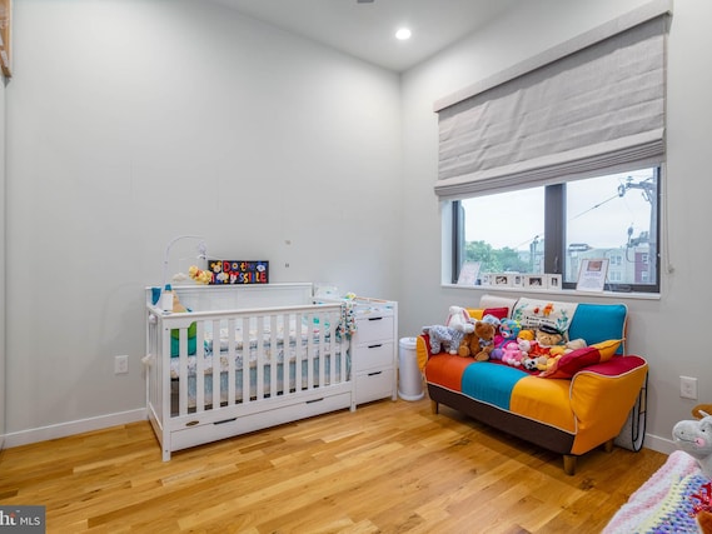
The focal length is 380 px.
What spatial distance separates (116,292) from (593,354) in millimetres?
2775

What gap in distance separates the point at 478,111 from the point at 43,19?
2.90 meters

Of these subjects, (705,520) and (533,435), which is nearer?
(705,520)

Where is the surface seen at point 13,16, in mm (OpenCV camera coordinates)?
(-1922, -1404, 2149)

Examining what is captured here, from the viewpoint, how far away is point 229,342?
218 centimetres

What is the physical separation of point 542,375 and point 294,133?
8.24 ft

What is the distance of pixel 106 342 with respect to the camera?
94.9 inches

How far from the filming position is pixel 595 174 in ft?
7.70

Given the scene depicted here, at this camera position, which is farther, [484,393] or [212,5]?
[212,5]

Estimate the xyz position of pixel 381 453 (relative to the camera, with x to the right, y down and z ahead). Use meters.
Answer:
(0.14, 1.02, 2.07)

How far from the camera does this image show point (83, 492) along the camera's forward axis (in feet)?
5.64

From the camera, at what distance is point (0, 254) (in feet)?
6.69

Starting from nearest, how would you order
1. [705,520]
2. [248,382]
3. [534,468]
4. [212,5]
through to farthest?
[705,520]
[534,468]
[248,382]
[212,5]

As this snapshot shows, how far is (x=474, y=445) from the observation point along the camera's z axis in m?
2.16

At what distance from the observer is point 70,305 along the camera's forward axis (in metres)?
2.30

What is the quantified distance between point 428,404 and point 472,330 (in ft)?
2.45

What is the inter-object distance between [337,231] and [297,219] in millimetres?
409

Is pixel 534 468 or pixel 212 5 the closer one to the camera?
pixel 534 468

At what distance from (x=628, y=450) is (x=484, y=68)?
2788 millimetres

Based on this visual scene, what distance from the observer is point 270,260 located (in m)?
3.00

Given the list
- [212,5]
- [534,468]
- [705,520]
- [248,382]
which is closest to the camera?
[705,520]

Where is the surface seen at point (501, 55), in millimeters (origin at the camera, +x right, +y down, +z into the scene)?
(1101, -1605, 2875)

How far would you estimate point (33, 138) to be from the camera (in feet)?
7.20
